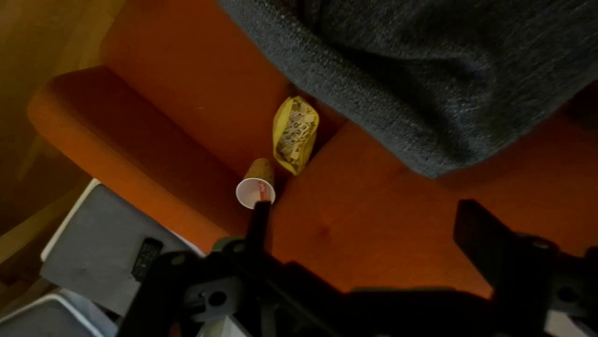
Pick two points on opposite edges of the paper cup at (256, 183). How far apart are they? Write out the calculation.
Actual size ≈ 8.1 cm
Edge pixels: (237, 185), (273, 182)
Size in the image = √((273 - 237)² + (185 - 182)²) = 36 px
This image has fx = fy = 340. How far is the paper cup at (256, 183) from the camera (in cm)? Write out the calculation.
Distance from the camera = focal length · actual size / size in the image = 340 · 8.1 / 36 = 76.5 cm
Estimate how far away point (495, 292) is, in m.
0.09
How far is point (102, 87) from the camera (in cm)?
72.0
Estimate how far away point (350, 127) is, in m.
0.71
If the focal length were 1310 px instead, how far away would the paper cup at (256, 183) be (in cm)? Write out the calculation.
Distance from the camera = focal length · actual size / size in the image = 1310 · 8.1 / 36 = 294.8 cm
